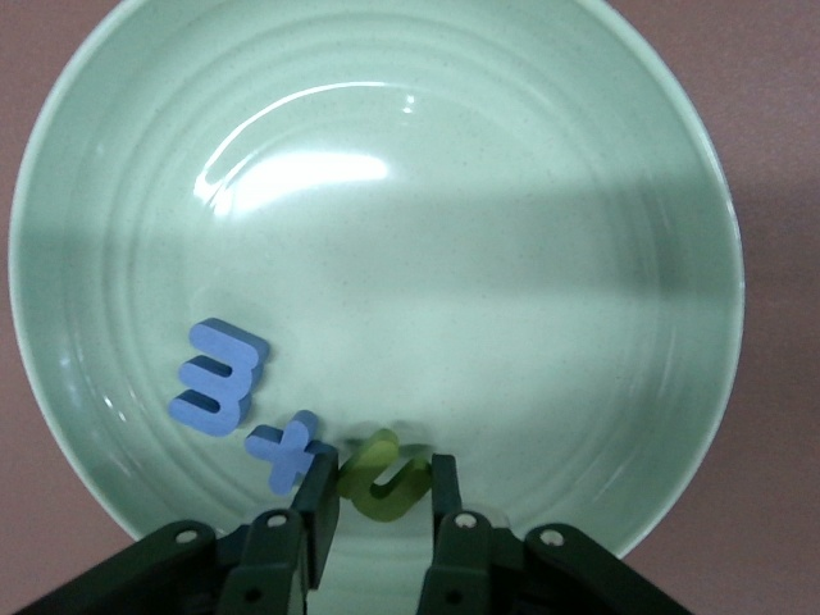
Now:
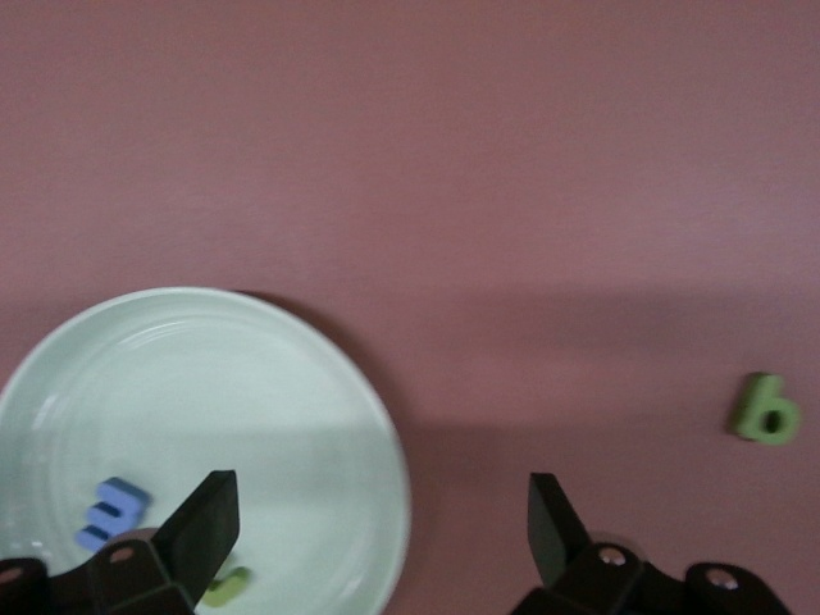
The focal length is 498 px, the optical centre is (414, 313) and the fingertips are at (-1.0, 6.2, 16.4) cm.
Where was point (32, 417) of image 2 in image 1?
[78, 214]
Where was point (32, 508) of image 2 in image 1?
[97, 346]
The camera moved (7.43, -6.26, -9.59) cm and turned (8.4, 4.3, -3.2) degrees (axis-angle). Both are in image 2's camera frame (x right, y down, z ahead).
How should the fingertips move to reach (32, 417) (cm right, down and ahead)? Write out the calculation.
Match in image 1: (78, 214)
Lens distortion: small
Without the rotation = (78, 214) rotated by (-8.4, -4.3, 3.2) degrees = (33, 265)
Shift in y = 265 - 417 = -152 px
Pixels from centre = 265 - 313 = -48 px
Depth = (focal length * move down - pixels from centre * move ahead) / shift = (498 * (-6.26) - (-48) * (-9.59)) / (-152) = (-3117.48 - 460.32) / (-152) = -3577.8 / (-152) = 23.5 cm
Right of the camera ~ -18.2 cm
Down from the camera ~ 5.0 cm
Offset = (right, down, depth) - fingertips = (-18.2, 5.0, 23.5) - (-1.0, 6.2, 16.4) = (-17.2, -1.2, 7.1) cm
Between the fingers? no
